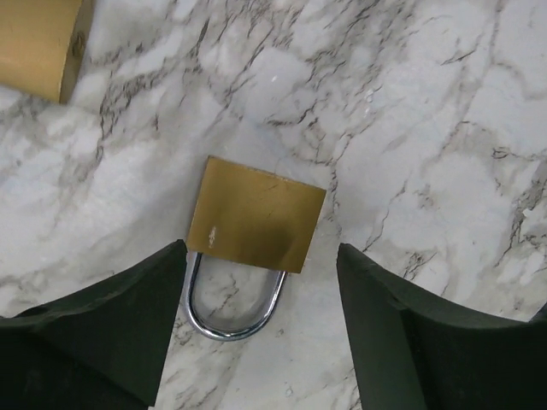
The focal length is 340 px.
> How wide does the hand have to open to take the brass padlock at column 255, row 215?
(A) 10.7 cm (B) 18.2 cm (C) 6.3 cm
(C)
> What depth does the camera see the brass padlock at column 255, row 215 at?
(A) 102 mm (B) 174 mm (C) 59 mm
(B)
